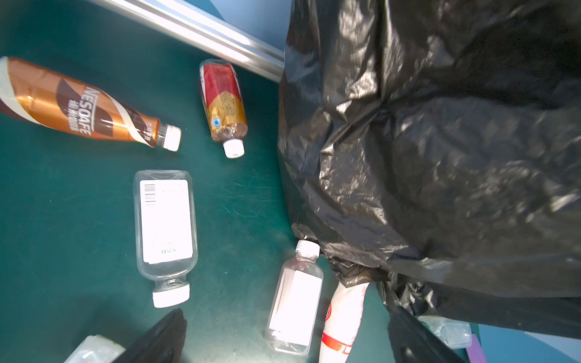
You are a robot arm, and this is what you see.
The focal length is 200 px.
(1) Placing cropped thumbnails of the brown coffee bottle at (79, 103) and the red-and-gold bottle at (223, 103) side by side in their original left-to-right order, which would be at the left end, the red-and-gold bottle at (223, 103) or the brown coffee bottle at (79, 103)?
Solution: the brown coffee bottle
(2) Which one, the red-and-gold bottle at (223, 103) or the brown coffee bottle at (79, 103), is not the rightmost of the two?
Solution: the brown coffee bottle
